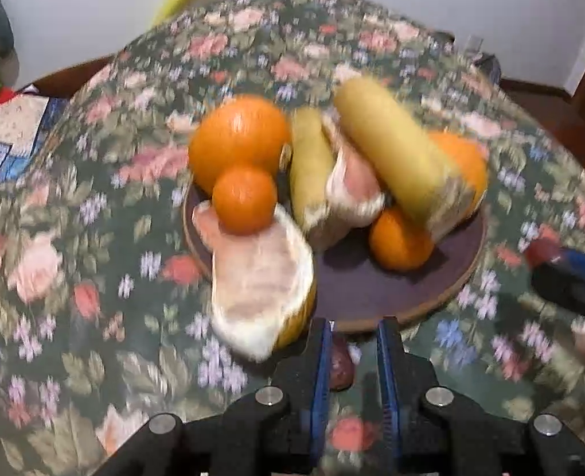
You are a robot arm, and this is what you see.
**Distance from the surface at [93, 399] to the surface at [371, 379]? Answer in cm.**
14.0 centimetres.

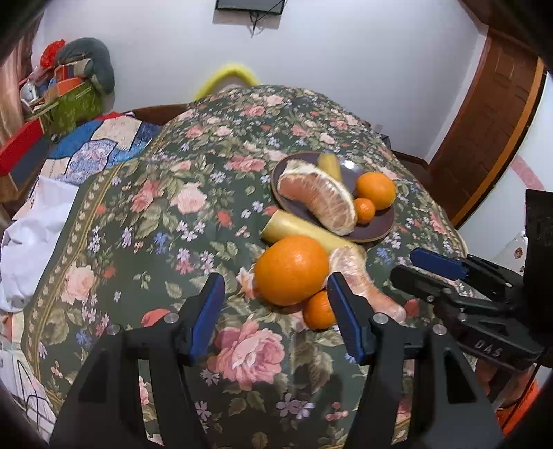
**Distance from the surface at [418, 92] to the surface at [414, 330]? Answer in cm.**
209.3 centimetres.

